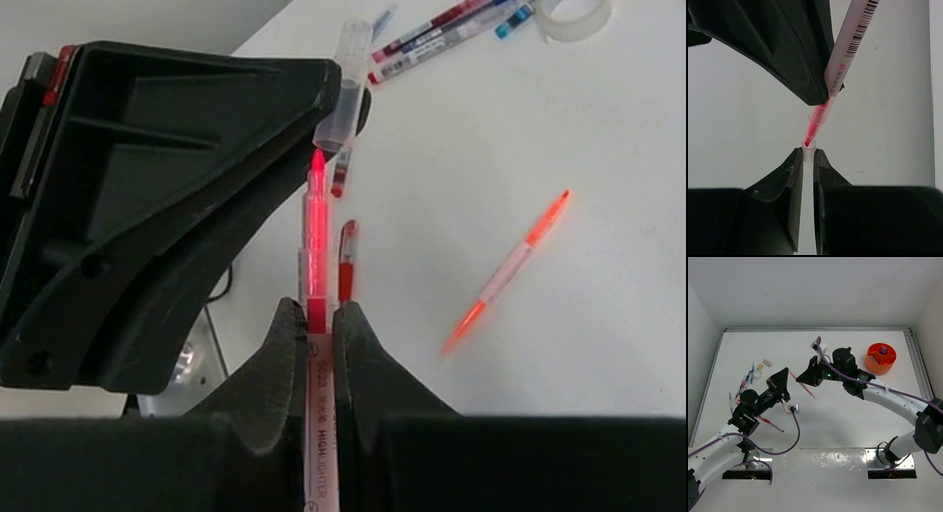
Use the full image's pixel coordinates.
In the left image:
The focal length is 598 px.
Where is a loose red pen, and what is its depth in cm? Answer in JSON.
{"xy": [505, 271], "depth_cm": 39.2}
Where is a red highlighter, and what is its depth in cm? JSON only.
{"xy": [318, 233], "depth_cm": 14.5}
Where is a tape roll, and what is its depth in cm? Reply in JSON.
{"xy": [576, 3], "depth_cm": 44.7}
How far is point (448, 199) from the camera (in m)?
0.441
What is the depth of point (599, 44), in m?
0.425
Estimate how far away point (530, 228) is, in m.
0.399
